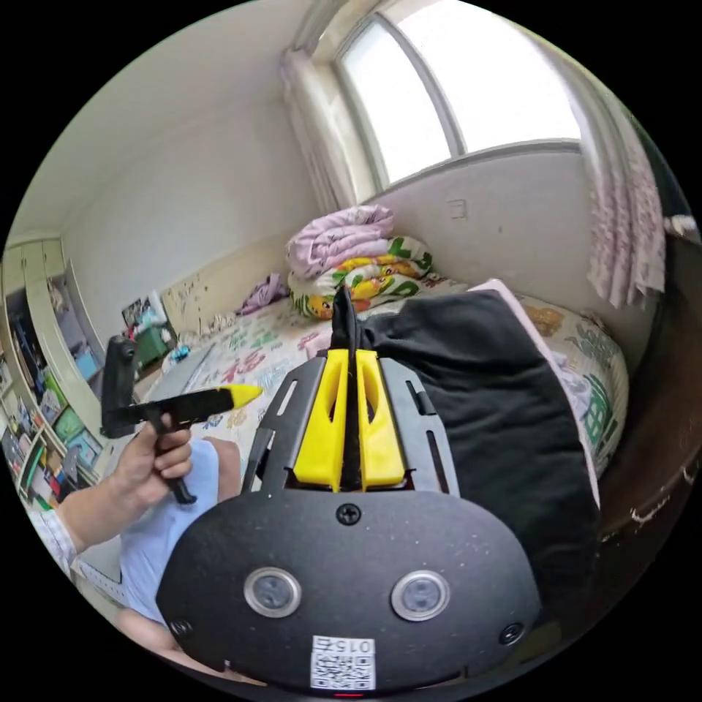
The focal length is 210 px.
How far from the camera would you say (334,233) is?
3.980 feet

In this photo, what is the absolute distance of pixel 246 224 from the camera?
2.455 m

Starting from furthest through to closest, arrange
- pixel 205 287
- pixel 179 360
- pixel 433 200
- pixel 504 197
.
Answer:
1. pixel 205 287
2. pixel 179 360
3. pixel 433 200
4. pixel 504 197

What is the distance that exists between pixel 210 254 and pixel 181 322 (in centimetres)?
112.7

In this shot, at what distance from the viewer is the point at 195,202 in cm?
199.9

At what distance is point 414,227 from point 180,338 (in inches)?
120.22

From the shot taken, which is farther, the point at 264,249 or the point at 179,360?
the point at 264,249

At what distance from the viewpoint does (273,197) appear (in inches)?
94.52

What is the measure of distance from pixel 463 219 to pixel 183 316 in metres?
3.619

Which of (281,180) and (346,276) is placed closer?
(346,276)

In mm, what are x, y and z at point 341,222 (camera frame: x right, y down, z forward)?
(-67, -906, 1229)

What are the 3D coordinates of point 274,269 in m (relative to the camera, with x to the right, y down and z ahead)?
(-1.158, -1.305, 2.813)

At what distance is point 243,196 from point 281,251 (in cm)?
109.2

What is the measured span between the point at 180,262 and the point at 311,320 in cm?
268.6

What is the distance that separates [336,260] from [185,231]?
111.21 inches

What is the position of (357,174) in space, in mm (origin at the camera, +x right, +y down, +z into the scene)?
(67, -1958, 1712)

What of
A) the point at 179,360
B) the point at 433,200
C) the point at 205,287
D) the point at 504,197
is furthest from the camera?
the point at 205,287

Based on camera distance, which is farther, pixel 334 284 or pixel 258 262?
pixel 258 262

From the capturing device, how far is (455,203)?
100.4 cm

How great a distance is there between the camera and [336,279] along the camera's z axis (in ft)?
4.051

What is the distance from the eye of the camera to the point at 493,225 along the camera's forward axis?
34.40 inches

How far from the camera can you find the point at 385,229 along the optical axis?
133.1 centimetres

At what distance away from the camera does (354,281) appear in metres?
1.239
